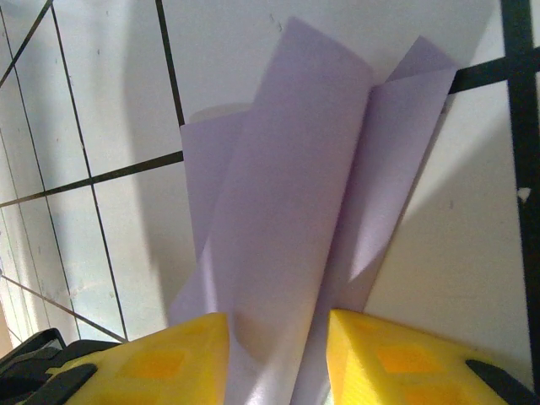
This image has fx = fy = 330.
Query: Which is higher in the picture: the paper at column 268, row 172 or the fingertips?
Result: the paper at column 268, row 172
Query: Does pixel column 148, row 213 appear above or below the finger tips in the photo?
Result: above
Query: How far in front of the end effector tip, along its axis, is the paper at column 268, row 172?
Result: 1.8cm
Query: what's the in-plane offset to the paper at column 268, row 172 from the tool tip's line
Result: 0.2cm to the left, 4.0cm up
